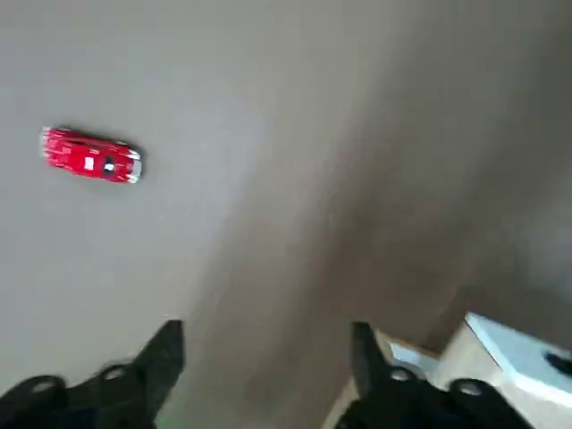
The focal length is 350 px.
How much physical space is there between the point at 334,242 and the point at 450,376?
0.183 m

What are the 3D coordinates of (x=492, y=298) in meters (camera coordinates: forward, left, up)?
(0.431, -0.258, -0.100)

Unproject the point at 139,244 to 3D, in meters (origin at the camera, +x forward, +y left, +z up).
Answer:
(0.446, 0.191, -0.032)

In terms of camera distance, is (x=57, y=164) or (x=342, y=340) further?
(x=342, y=340)

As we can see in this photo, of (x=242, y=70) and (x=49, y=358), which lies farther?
(x=49, y=358)

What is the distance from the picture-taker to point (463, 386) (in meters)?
0.095

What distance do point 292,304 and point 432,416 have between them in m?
0.370

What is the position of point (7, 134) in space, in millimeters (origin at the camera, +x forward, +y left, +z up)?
(413, 336, 102)

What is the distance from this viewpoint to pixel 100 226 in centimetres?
44.2

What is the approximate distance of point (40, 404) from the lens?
90mm

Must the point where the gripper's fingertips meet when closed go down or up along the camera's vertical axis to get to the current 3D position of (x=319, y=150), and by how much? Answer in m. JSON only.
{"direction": "up", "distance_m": 0.128}

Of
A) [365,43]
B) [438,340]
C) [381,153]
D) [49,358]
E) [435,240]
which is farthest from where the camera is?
[49,358]

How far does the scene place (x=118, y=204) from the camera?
0.431 m

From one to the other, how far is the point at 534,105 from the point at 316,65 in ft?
0.753

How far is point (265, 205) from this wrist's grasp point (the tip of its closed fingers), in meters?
0.268

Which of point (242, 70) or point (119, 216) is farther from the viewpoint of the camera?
point (119, 216)

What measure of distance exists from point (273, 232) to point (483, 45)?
0.298 meters

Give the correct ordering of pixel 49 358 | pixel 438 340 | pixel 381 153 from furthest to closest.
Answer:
pixel 49 358 > pixel 438 340 > pixel 381 153

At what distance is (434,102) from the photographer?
36.4cm

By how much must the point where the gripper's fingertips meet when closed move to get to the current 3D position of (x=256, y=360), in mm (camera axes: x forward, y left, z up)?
(334, 35, -150)

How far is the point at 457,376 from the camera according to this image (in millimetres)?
316

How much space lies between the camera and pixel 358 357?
122 millimetres

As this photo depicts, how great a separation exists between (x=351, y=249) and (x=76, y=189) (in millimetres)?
350

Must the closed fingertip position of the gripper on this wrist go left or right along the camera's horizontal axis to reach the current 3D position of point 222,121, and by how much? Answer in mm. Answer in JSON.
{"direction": "left", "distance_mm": 64}

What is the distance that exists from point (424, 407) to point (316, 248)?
33.5 cm

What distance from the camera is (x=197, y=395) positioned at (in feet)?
1.707

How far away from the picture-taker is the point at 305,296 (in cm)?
45.1
